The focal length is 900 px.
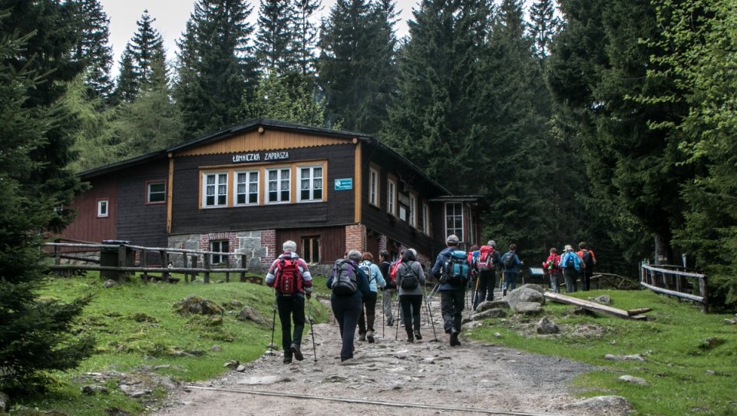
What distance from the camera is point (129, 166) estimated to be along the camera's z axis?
3916cm

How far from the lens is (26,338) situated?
957 centimetres

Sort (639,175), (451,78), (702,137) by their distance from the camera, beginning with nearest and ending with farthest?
(702,137)
(639,175)
(451,78)

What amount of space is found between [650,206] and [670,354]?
1185 centimetres

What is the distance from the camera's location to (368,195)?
36.3m

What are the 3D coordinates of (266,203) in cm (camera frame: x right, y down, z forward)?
(-418, -17, 3659)

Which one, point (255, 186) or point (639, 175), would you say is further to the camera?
point (255, 186)

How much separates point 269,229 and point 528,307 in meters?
17.1

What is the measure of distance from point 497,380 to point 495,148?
42102 millimetres

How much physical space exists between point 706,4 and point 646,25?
202 centimetres

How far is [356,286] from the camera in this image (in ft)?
50.6

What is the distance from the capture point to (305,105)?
2446 inches

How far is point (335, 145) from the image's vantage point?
35750mm

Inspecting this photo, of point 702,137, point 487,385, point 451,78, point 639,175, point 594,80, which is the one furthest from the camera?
point 451,78

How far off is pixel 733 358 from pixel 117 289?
1344 centimetres

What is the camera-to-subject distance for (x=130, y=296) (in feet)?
66.7

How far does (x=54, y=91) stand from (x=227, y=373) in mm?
16147

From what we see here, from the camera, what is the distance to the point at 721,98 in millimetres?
20688

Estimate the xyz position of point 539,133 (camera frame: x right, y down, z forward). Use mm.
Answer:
(11147, -4885, 58500)

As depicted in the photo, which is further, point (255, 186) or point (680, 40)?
point (255, 186)

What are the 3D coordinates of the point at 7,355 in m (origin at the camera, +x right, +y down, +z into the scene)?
(-3.82, 1.56, 9.48)

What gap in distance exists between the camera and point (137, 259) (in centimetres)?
3684

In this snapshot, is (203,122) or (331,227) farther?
(203,122)
